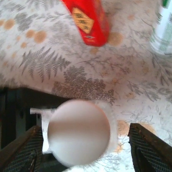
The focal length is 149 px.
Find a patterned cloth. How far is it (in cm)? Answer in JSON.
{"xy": [75, 69], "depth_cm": 36.3}
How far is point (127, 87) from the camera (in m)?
0.313
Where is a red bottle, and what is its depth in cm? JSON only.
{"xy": [86, 16], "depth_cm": 26.1}
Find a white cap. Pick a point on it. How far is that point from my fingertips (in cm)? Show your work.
Where the fingertips would meet: at (86, 131), depth ≈ 9.6 cm
White cap: at (79, 132), depth ≈ 8.5 cm
Forward = object depth − fingertip depth = 8.5 − 9.6 = -1.1 cm
Right of the fingertips ≈ -0.4 cm
Down from the fingertips ≈ -0.3 cm
Distance = √(forward² + right² + down²) = √((-1.1)² + (-0.4)² + (-0.3)²) = 1.2 cm
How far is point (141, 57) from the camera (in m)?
0.322
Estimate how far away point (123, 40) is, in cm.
34.6
